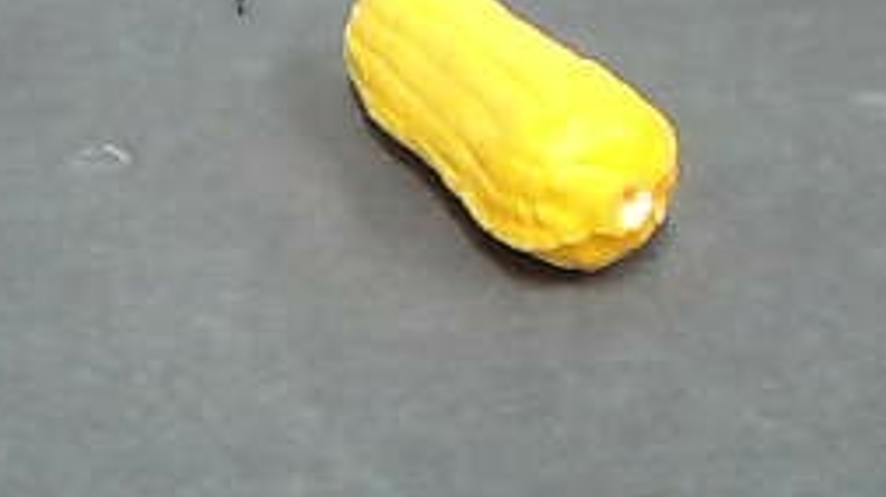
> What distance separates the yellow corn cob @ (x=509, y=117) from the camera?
364 mm
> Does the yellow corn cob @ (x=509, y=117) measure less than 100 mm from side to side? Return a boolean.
true
